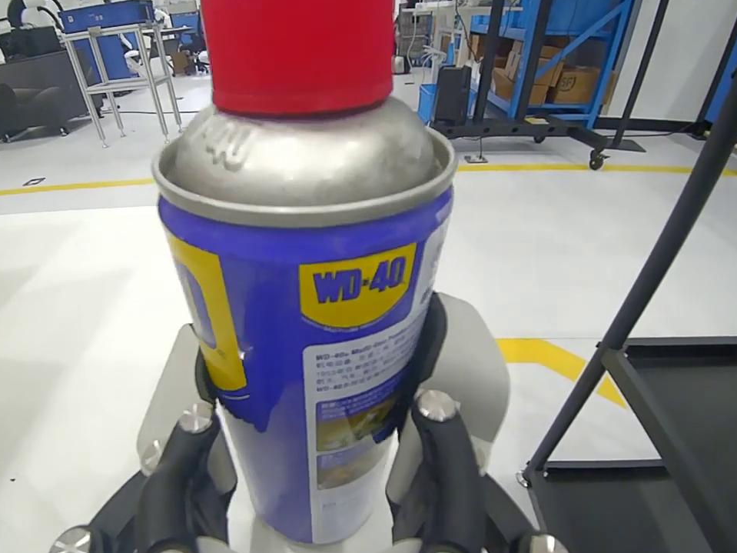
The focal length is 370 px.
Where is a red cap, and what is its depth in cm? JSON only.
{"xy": [297, 20], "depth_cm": 5.7}
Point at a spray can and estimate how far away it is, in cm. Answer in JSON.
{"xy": [304, 260], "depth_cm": 6.5}
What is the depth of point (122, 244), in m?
0.364
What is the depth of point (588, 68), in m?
2.391
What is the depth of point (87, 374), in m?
0.244
